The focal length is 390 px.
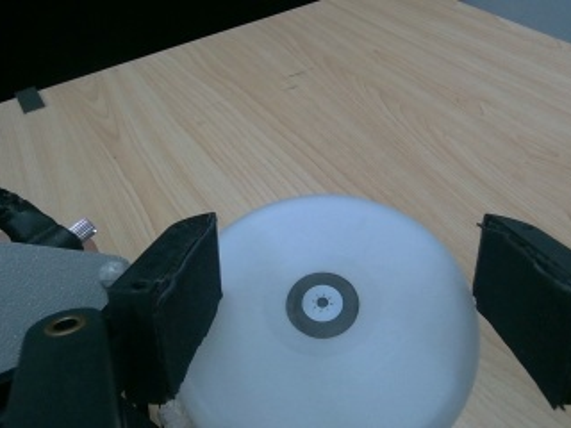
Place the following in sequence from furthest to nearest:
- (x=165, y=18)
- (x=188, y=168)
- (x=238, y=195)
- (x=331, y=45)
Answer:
(x=165, y=18)
(x=331, y=45)
(x=188, y=168)
(x=238, y=195)

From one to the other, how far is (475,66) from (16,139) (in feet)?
1.507

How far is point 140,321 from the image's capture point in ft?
0.208

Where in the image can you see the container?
(331,312)

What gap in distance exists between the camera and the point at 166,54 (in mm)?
469

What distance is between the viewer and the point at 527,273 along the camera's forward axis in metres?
0.075

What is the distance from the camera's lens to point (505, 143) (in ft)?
1.025

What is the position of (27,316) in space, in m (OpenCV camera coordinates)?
(-0.055, 0.022, 0.087)

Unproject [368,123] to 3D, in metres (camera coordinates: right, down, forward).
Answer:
(0.076, -0.082, 0.347)

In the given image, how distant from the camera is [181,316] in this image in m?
0.072

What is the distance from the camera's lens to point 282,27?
1.619 ft

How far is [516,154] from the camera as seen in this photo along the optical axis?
30.3 centimetres

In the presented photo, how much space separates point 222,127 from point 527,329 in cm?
32.5

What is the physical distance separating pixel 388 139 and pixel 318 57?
16.1cm

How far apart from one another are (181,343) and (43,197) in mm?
308

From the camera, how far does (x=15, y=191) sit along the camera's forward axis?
1.087ft

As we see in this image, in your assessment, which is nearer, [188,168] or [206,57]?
[188,168]

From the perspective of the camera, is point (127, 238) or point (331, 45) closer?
point (127, 238)
